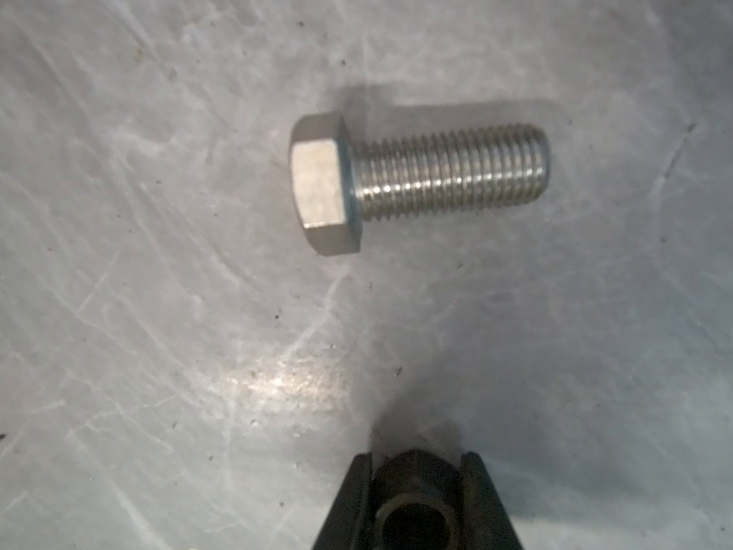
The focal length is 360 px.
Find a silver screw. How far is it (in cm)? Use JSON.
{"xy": [487, 166], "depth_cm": 6.9}
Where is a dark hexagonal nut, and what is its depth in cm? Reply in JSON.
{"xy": [416, 484], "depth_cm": 8.6}
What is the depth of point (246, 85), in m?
0.084
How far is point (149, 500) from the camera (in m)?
0.107
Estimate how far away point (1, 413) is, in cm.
10.4
